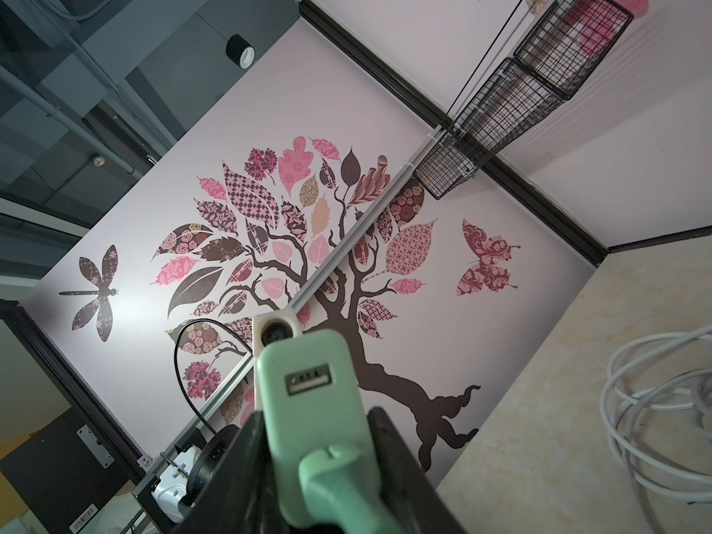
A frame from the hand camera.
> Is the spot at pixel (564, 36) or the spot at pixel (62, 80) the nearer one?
the spot at pixel (564, 36)
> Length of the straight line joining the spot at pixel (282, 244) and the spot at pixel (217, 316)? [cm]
about 22.2 centimetres
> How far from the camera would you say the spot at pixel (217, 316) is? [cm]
about 67.9 centimetres
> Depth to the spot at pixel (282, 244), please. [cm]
about 71.7 centimetres
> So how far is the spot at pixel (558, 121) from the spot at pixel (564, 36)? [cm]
about 17.3 centimetres
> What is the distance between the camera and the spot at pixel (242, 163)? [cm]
about 72.6 centimetres
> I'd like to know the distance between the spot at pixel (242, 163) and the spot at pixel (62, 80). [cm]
about 184.4 centimetres
